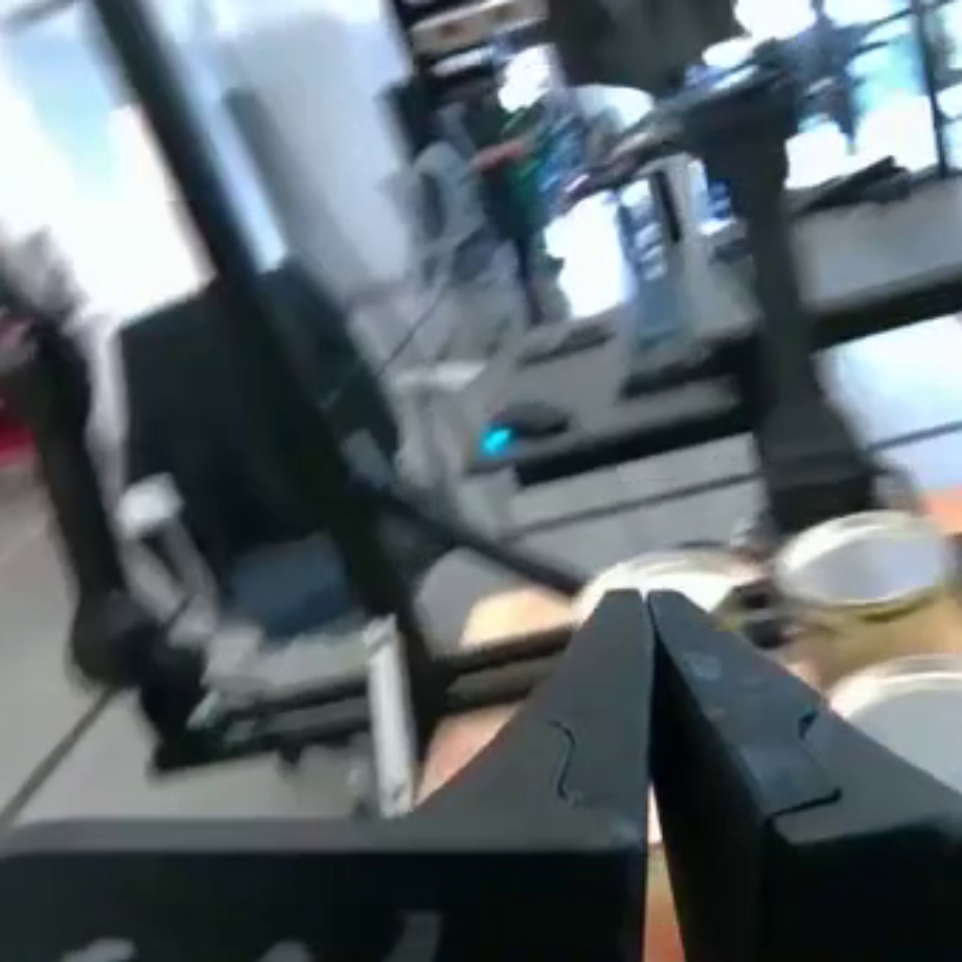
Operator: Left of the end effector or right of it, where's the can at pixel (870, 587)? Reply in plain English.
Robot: The can at pixel (870, 587) lies to the gripper's right.
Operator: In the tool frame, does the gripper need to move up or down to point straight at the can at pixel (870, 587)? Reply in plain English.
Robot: In the end effector's frame, the vertical direction toward the can at pixel (870, 587) is down.
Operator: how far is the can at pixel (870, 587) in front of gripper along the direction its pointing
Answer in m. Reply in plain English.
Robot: The forward offset of the can at pixel (870, 587) from the gripper's fingertips along the approach axis is 0.230 m.
